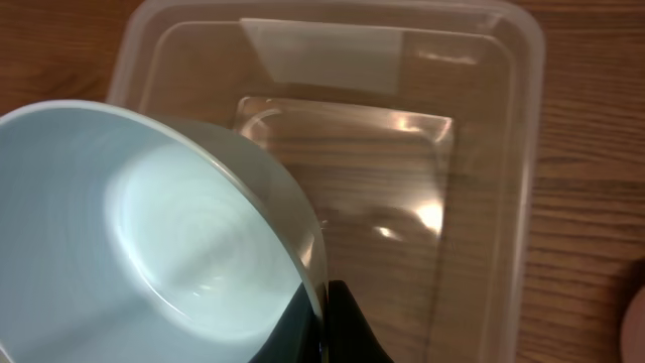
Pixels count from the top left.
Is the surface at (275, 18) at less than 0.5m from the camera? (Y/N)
Y
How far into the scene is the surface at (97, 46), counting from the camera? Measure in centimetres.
~30.2cm
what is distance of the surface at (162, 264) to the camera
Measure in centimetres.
~13.9cm
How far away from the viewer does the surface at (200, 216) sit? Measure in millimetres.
~133mm
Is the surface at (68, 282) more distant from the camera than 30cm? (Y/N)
N
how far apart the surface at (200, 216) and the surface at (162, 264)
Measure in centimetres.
~2.9cm
